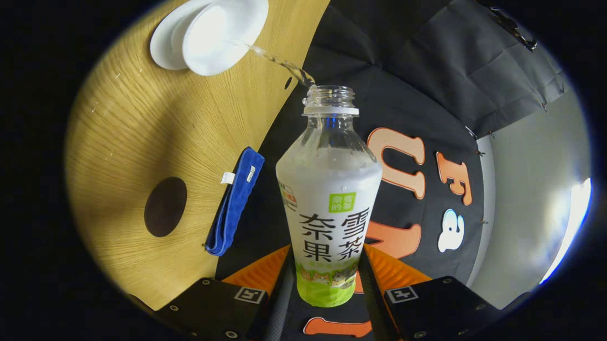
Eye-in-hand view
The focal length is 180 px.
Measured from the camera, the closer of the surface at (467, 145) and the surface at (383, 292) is the surface at (383, 292).
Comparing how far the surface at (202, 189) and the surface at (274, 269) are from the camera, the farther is the surface at (202, 189).
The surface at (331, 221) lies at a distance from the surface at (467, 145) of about 1365mm.
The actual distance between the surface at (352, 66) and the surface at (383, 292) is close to 911mm.
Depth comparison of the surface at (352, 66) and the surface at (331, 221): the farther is the surface at (352, 66).
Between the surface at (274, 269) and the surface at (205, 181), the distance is 239mm.
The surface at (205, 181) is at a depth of 276mm.
